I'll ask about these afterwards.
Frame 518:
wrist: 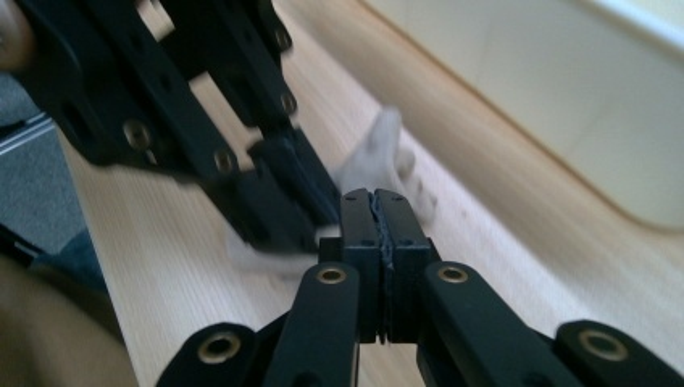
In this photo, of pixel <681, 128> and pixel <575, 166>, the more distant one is pixel <575, 166>.
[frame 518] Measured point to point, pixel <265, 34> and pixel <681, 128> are 14 cm apart.
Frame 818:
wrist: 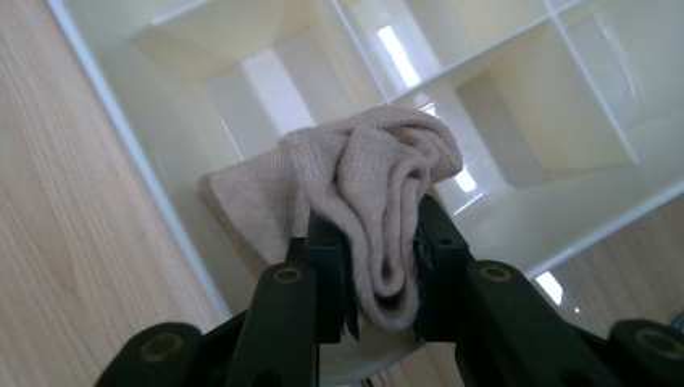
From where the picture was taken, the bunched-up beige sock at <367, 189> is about 8 cm away.
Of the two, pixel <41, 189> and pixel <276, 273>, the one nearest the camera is pixel <276, 273>.
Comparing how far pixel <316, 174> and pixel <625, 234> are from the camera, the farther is pixel <625, 234>.
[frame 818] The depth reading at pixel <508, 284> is 6 cm.
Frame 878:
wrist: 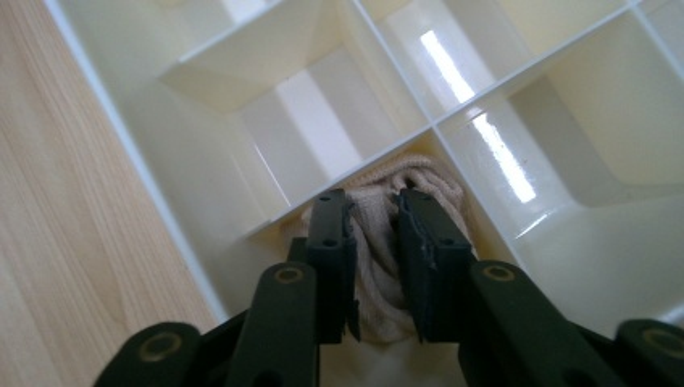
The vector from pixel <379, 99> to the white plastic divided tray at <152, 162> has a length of 9 cm.
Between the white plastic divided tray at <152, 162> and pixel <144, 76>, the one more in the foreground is the white plastic divided tray at <152, 162>.
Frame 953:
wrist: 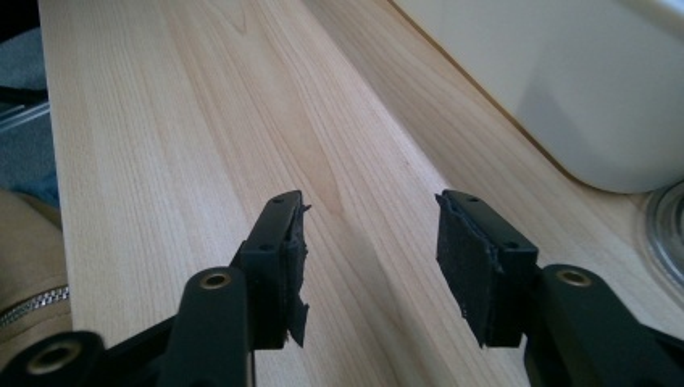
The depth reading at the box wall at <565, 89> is 12 cm.
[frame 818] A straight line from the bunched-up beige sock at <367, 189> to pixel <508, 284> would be 4 cm long.
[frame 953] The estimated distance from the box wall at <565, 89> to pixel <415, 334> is 10 cm.
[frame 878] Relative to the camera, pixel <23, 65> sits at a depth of 17 cm.
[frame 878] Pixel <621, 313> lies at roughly 14 cm from the camera.
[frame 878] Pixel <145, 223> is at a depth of 16 cm.
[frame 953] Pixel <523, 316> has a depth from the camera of 7 cm.
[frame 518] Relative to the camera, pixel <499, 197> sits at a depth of 17 cm.
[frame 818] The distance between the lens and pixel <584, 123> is 13 cm.
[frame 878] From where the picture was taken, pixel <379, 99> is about 14 cm away.
